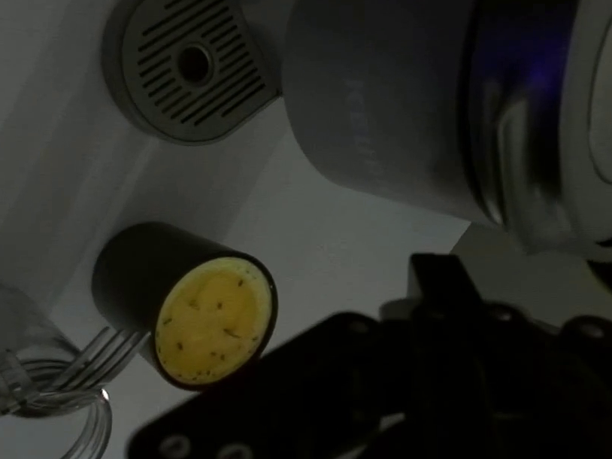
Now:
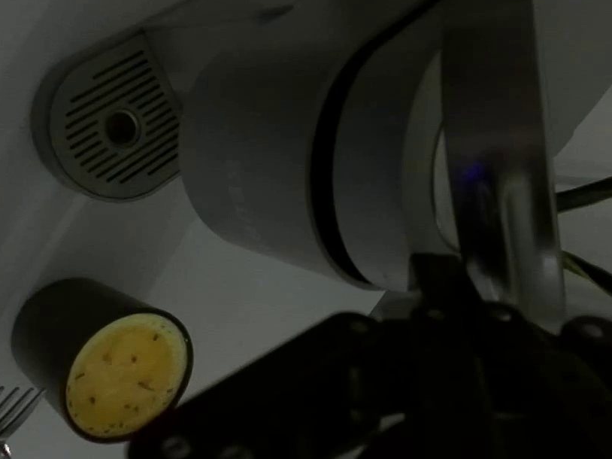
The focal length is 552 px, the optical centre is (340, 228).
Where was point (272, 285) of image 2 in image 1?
[343, 234]
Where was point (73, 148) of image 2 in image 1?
[146, 86]
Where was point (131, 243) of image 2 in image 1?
[205, 188]
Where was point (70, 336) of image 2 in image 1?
[155, 281]
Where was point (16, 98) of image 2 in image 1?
[88, 31]
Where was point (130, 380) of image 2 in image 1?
[216, 327]
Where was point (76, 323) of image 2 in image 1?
[159, 267]
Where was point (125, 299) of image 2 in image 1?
[204, 243]
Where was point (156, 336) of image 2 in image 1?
[240, 282]
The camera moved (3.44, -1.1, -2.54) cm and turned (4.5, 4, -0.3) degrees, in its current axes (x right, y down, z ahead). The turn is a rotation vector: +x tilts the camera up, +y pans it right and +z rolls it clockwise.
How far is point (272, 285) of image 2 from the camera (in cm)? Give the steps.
In image 1: (343, 234)
Lens distortion: small
Without the rotation = (343, 234) rotated by (-4.5, -4, 0.3) degrees = (304, 277)
Shift in x = 304 - 272 = 32 px
Pixels from centre = 304 - 340 = -36 px
Depth = (focal length * move right - pixels from centre * move ahead) / shift = (552 * 3.44 - (-36) * (-2.54)) / 32 = (1898.88 - 91.44) / 32 = 1807.44 / 32 = 56.5 cm
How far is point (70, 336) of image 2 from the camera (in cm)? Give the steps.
In image 1: (155, 281)
Lens distortion: small
Without the rotation = (155, 281) rotated by (-4.5, -4, 0.3) degrees = (108, 326)
Shift in x = 108 - 70 = 38 px
Pixels from centre = 108 - 340 = -232 px
Depth = (focal length * move right - pixels from centre * move ahead) / shift = (552 * 3.44 - (-232) * (-2.54)) / 38 = (1898.88 - 589.28) / 38 = 1309.6 / 38 = 34.5 cm
